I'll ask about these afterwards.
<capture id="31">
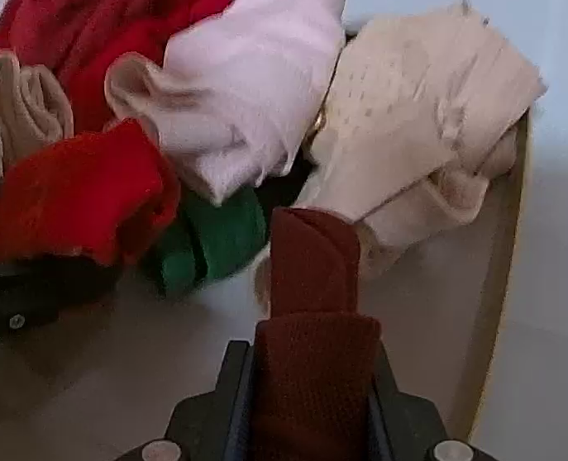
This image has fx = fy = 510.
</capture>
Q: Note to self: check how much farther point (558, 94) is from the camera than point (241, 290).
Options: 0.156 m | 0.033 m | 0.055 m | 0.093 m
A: 0.055 m
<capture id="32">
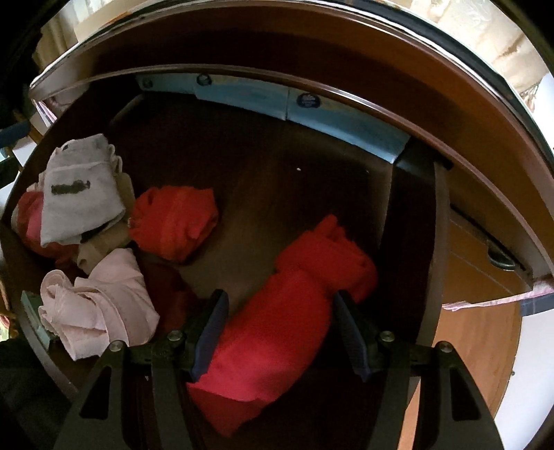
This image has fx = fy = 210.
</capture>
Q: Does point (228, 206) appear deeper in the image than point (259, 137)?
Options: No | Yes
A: No
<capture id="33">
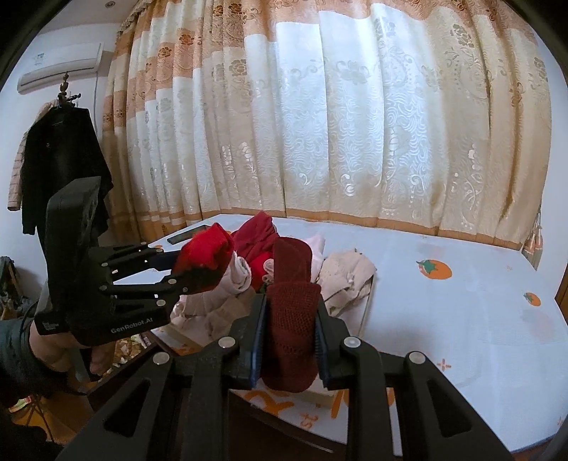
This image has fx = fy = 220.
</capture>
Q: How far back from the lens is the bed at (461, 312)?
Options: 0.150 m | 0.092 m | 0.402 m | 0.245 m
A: 0.245 m
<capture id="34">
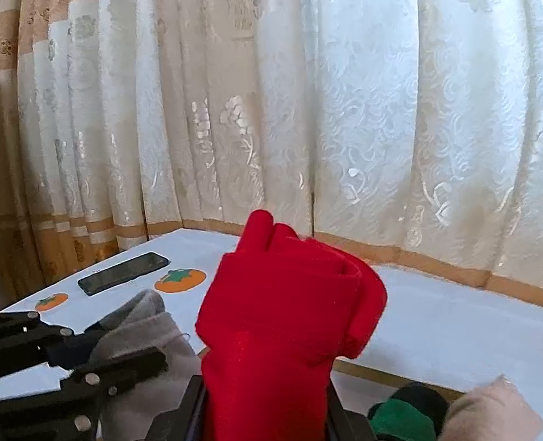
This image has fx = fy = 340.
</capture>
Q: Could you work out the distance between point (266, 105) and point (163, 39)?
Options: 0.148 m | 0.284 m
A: 0.284 m
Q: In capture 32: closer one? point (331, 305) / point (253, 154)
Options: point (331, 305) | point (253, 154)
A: point (331, 305)
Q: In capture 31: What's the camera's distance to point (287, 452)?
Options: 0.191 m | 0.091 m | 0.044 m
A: 0.091 m
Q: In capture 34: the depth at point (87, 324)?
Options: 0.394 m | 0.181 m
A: 0.394 m
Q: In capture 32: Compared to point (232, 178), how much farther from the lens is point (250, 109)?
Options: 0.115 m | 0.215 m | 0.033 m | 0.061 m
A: 0.033 m
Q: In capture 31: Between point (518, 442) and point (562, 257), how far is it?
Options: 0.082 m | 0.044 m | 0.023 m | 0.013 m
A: 0.082 m
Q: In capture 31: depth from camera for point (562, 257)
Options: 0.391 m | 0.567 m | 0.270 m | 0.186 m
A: 0.186 m
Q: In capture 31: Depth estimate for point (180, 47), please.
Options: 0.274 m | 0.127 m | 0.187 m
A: 0.187 m
